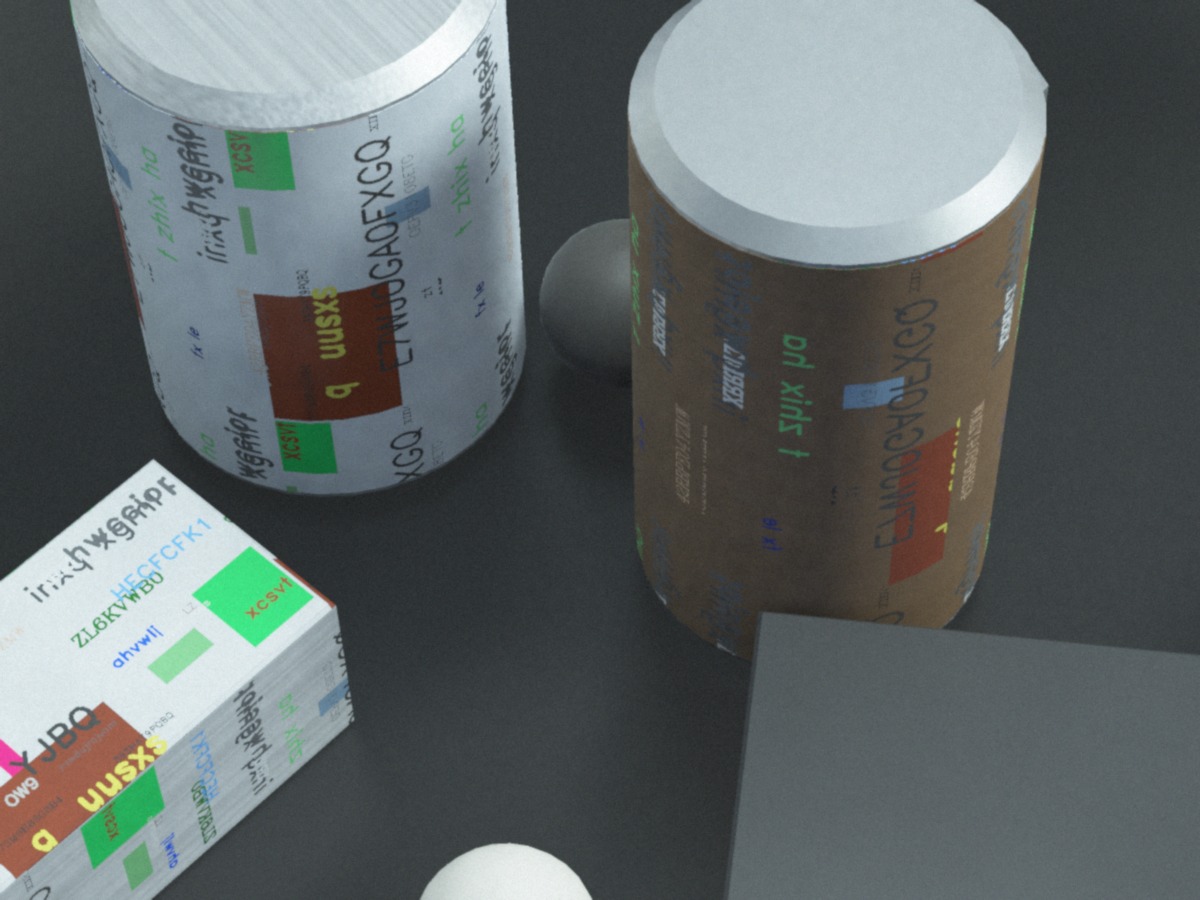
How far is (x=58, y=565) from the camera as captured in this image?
521 mm

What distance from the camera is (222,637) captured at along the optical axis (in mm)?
512

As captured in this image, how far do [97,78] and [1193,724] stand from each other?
216 millimetres

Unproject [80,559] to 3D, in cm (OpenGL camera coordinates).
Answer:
(-9.0, -1.9, -52.2)

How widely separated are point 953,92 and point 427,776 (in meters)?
0.159

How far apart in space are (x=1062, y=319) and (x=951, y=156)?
14.4 centimetres

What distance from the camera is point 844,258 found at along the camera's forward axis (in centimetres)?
45.5

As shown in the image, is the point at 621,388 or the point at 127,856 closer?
the point at 127,856

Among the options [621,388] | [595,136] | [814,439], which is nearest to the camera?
[814,439]

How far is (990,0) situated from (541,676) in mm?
198

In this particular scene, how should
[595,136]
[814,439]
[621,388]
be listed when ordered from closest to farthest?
[814,439], [621,388], [595,136]

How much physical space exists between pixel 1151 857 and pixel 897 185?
12.3 cm

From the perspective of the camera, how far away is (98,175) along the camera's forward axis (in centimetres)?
62.9

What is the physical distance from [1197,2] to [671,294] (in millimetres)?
221

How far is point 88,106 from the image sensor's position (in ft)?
2.103

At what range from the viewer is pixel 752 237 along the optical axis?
0.457 metres

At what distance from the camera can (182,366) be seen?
556 millimetres

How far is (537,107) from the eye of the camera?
2.094 ft

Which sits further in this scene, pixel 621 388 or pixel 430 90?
pixel 621 388

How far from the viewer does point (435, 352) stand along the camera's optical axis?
1.801 ft

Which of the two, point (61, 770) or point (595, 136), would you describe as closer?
point (61, 770)

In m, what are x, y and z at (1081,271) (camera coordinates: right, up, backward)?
(0.097, 0.036, -0.608)

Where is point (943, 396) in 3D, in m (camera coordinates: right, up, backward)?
(0.056, 0.009, -0.489)
